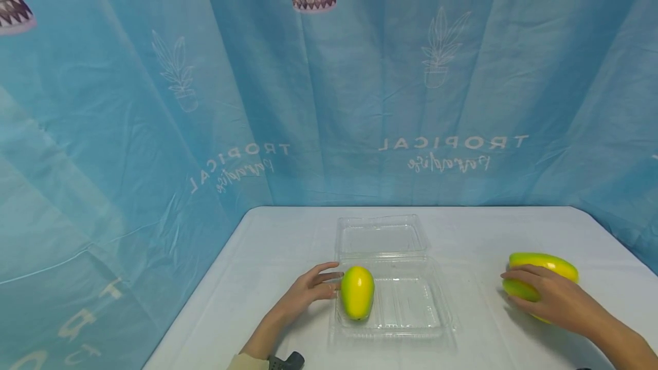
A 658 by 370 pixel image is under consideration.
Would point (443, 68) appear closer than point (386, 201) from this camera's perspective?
Yes

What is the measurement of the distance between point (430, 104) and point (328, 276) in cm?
51.9

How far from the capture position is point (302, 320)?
1.644 feet

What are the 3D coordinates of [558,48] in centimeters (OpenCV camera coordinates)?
(46.1, -31.1, 51.4)

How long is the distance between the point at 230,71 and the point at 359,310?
0.665 metres

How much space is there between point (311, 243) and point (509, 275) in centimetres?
45.2

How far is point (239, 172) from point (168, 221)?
28.7cm

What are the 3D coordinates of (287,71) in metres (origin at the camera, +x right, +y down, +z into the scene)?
(-0.112, -0.298, 0.590)

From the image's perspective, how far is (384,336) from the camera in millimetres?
468

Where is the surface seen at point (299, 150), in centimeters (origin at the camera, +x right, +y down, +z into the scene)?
(-10.2, -10.9, 71.8)

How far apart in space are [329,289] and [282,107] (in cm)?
49.5

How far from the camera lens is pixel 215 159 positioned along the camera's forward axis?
0.670 m

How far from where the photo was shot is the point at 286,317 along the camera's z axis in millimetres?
454

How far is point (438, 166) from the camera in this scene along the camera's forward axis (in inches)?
28.38

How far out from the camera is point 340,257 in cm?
63.1

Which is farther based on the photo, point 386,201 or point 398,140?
point 386,201

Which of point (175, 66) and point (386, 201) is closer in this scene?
point (175, 66)

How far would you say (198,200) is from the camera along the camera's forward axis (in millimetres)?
596

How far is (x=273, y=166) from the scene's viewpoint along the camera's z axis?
2.514ft

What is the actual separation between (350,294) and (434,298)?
0.582 ft

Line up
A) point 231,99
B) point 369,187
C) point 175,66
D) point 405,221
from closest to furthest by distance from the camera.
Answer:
point 175,66 → point 231,99 → point 405,221 → point 369,187

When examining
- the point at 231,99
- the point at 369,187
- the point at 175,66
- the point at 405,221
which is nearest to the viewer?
the point at 175,66

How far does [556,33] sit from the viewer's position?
49.7 centimetres
